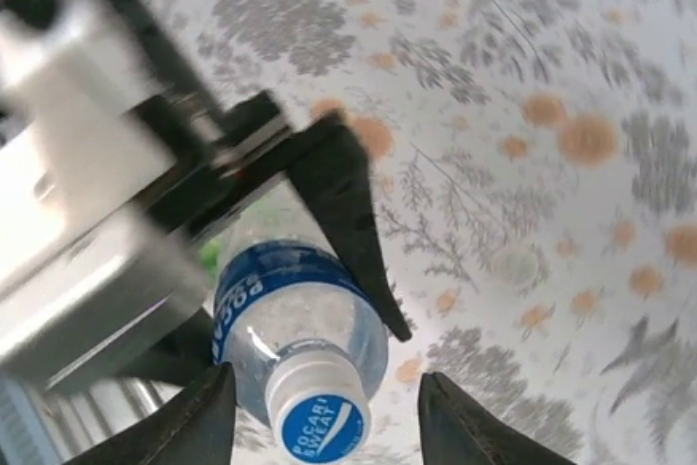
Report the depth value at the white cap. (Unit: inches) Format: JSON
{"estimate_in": 7.1}
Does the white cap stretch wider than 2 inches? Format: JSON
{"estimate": false}
